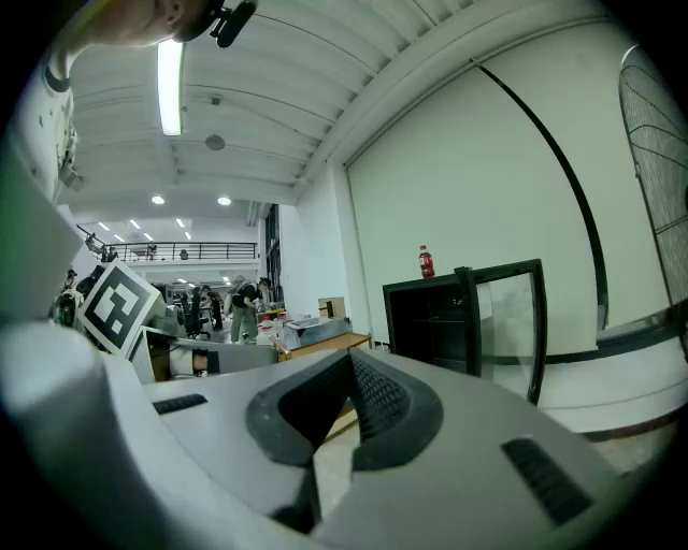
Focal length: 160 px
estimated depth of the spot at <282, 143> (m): 1.65
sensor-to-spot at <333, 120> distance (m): 1.48
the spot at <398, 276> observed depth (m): 1.35
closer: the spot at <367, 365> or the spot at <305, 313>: spot at <367, 365>
